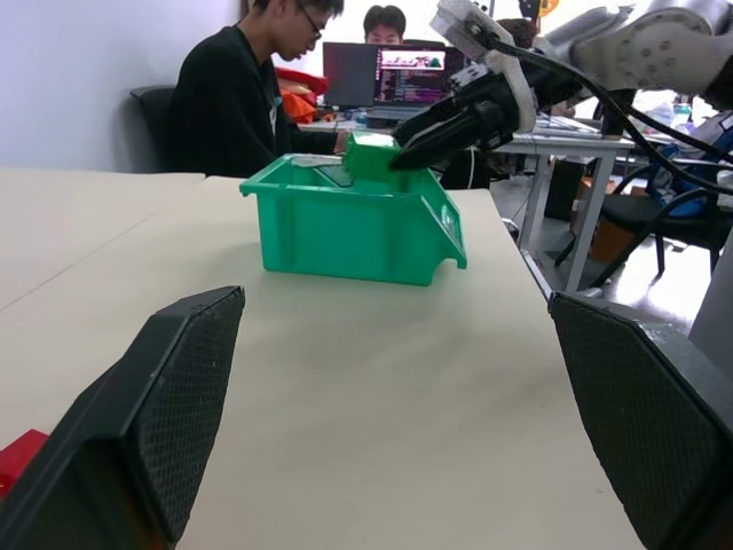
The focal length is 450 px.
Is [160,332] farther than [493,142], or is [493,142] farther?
[493,142]

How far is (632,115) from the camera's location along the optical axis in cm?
33.3

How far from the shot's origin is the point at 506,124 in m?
0.34

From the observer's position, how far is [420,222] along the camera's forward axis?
1.140ft

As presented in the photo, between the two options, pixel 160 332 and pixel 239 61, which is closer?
pixel 160 332

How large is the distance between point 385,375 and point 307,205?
0.515ft

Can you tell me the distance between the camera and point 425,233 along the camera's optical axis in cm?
35.2

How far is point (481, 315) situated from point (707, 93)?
8.60 inches

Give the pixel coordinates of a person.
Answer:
(246,96)

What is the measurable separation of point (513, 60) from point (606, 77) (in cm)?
6.9

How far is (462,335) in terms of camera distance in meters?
0.31

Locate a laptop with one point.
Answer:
(395, 75)

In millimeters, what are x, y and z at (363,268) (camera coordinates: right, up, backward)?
(-2, 6, -376)

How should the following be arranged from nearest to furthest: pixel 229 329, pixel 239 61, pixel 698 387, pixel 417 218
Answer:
1. pixel 698 387
2. pixel 229 329
3. pixel 417 218
4. pixel 239 61

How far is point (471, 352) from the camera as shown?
0.947 ft

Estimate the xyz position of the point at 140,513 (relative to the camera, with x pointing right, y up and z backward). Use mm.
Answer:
(-31, -33, -61)

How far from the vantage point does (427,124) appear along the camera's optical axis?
38.0 cm

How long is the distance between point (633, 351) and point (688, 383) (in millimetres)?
10

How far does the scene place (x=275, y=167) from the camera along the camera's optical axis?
16.53 inches
